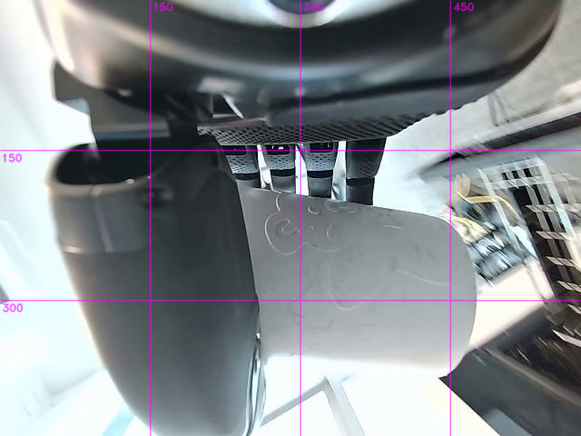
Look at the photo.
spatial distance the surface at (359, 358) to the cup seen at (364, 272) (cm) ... 2.6
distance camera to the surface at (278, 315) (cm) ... 8.2
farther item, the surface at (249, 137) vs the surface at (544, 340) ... surface at (544, 340)
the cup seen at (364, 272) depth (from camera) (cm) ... 8.8
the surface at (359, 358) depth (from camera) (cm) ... 8.4
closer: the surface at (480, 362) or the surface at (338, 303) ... surface at (338, 303)
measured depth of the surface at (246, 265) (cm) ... 6.9
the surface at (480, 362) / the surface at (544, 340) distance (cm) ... 10.8
